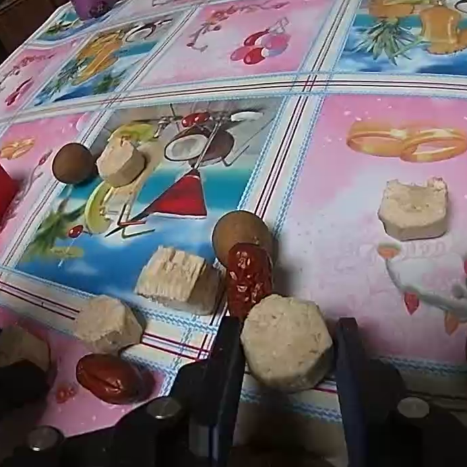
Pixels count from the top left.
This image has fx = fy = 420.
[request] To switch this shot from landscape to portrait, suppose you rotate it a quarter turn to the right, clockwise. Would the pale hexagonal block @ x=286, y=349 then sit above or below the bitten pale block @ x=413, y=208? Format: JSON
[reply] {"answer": "above"}
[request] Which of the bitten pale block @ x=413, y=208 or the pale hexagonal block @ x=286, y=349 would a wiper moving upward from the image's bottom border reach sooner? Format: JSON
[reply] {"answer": "the pale hexagonal block"}
